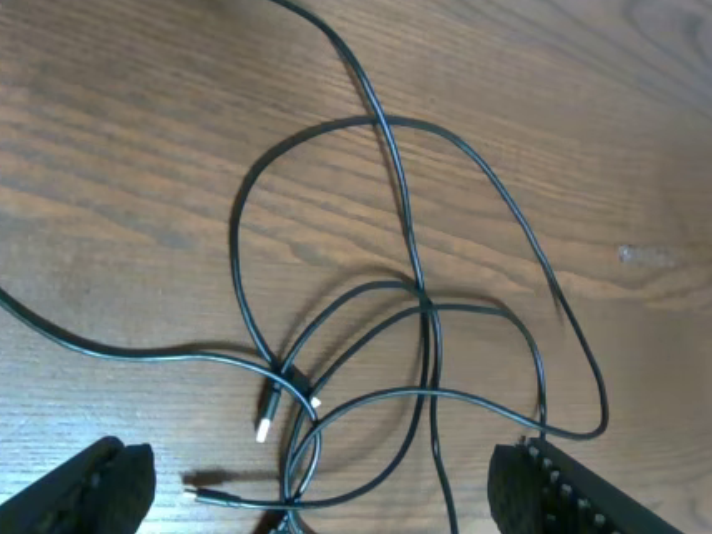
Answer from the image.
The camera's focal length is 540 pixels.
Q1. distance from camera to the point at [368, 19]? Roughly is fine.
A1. 0.36 m.

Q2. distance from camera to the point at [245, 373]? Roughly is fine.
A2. 0.31 m.

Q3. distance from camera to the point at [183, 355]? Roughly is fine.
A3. 0.30 m.

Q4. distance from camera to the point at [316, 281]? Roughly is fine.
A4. 0.34 m.

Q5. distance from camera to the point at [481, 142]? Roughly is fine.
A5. 0.41 m.

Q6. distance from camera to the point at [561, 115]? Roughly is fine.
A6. 0.45 m.

